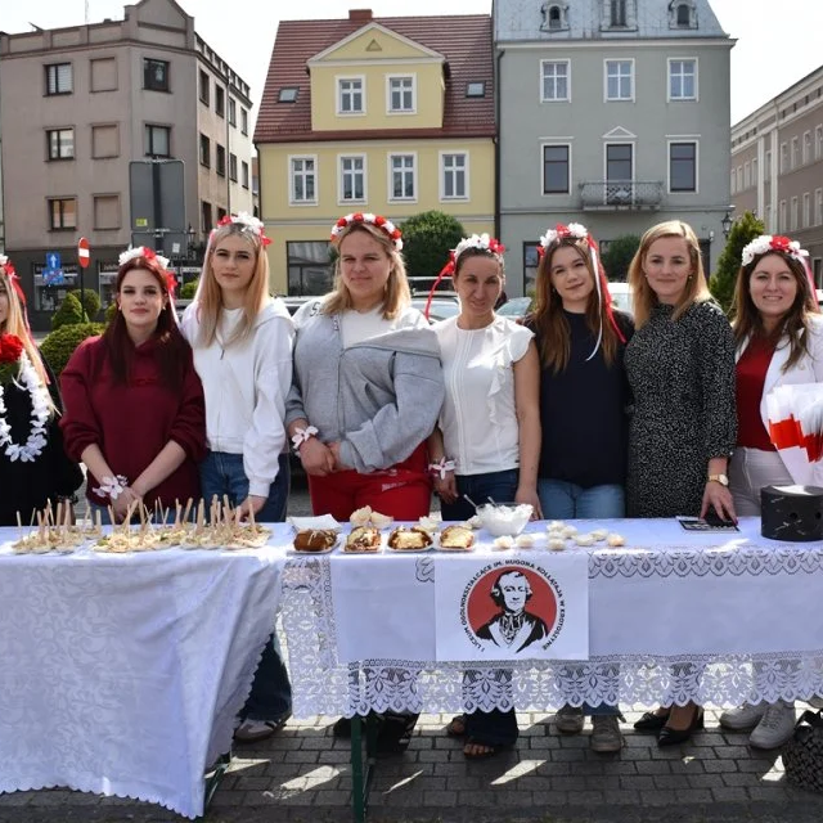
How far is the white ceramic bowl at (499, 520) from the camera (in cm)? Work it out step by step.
Edge pixels: (473, 519), (531, 519)
Physical size ≈ 20.8 cm
Size in pixels = 531 − 473 = 58 px
Focal length ≈ 1040 px
Depth = focal length × physical size ÷ size in pixels = 1040 × 20.8 ÷ 58 = 373.0 cm
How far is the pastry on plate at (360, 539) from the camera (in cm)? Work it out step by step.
Edge pixels: (345, 541), (382, 540)
Physical size ≈ 13.0 cm
Size in pixels = √((382 − 345)² + (541 − 540)²) = 37 px
Depth = focal length × physical size ÷ size in pixels = 1040 × 13.0 ÷ 37 = 365.4 cm
